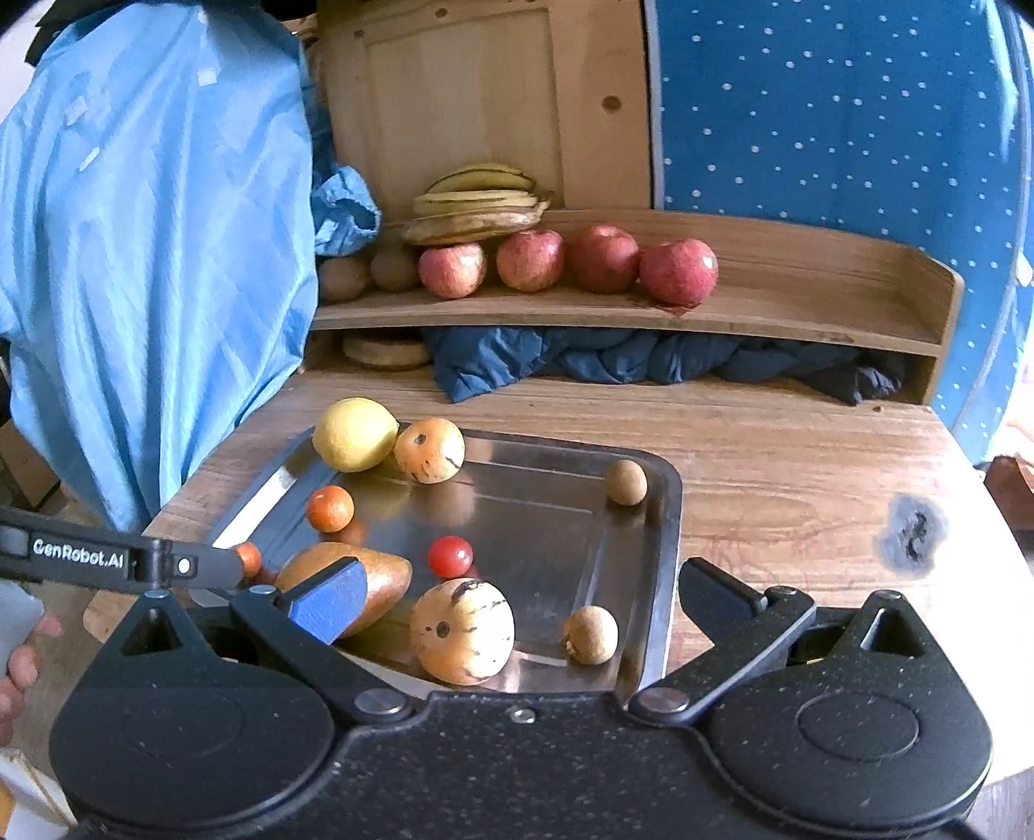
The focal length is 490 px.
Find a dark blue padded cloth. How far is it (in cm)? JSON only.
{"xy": [475, 360], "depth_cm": 42.4}
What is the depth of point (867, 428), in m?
0.338
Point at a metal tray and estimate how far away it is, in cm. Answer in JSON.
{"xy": [540, 523], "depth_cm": 30.0}
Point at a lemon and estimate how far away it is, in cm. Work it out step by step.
Position in the image: (357, 433)
Edge pixels: (326, 462), (383, 406)
Size in pixels = √((383 − 326)² + (462 − 406)²) = 80 px
Real size ≈ 5.9 cm
Depth = focal length × real size ÷ size in pixels = 490 × 5.9 ÷ 80 = 36.1 cm
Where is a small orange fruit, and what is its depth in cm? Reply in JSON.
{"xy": [331, 508], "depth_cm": 29.4}
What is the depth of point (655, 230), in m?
0.429
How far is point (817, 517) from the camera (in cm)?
27.5
